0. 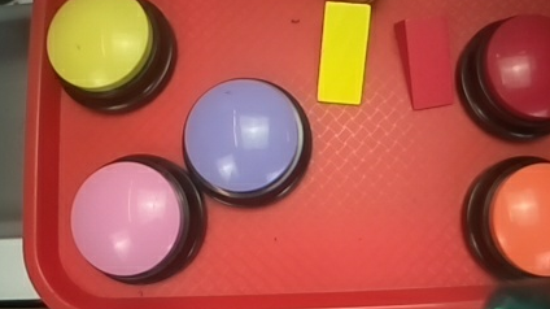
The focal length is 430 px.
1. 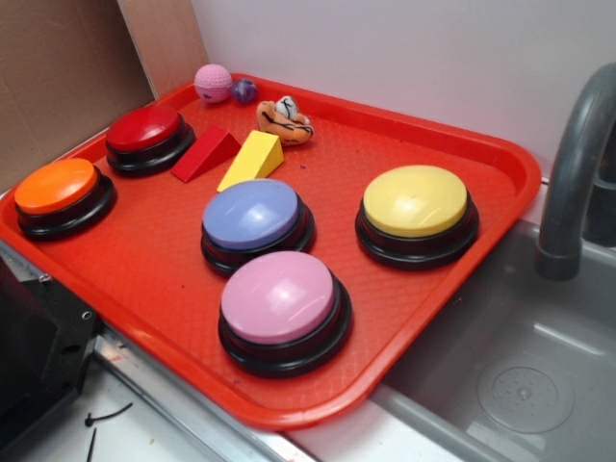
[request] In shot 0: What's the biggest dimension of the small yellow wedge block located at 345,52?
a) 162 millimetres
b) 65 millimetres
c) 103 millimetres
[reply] b)
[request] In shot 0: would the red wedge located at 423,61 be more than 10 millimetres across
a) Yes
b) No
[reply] a)
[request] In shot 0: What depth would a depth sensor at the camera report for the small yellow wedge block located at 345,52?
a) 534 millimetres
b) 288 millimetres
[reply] b)
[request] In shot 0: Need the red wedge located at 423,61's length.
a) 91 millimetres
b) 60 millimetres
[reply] b)
